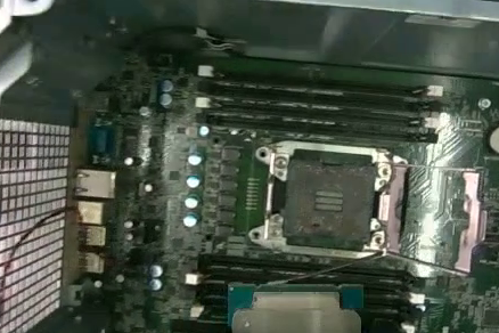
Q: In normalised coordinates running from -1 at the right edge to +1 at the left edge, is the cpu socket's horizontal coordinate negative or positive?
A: negative
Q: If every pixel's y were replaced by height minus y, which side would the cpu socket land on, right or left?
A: right
